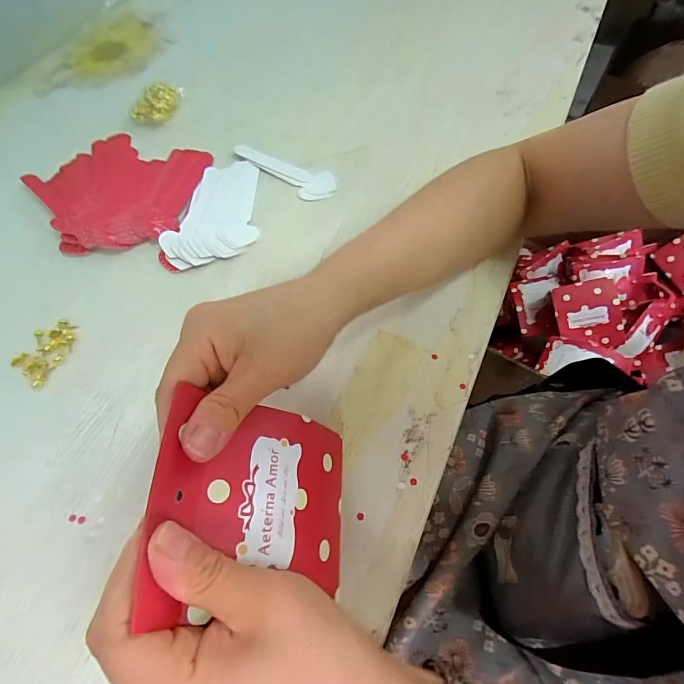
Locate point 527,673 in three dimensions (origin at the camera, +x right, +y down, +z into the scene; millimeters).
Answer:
(160, 287, 342)

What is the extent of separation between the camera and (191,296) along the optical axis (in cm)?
35.2

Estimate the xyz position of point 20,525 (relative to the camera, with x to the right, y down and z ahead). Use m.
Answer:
(-0.220, 0.126, 0.271)

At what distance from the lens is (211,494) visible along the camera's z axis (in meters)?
0.18

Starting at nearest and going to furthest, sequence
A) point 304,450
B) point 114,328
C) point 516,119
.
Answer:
point 304,450, point 114,328, point 516,119

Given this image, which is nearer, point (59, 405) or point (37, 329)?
point (59, 405)

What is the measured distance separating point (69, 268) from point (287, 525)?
0.33 metres

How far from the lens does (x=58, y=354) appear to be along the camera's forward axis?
0.33 metres

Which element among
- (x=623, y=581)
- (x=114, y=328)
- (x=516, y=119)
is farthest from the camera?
(x=516, y=119)

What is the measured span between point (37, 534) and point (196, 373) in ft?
0.64

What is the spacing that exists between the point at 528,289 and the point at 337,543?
69.2cm

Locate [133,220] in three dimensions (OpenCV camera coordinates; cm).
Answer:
(-20.2, -11.7, 38.3)

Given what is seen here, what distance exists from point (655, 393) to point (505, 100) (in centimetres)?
37.9

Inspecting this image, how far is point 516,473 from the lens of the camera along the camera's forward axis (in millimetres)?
365

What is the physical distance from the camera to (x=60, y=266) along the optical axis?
37.7 cm

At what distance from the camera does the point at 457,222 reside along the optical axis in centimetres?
27.0

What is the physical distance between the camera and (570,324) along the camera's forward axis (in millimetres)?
685

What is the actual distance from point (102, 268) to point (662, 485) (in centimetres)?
46.5

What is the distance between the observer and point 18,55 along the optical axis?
578 millimetres

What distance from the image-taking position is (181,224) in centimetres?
38.7

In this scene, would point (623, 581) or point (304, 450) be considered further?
point (623, 581)

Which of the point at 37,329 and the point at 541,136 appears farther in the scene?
the point at 37,329

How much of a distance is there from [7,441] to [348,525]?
10.38 inches
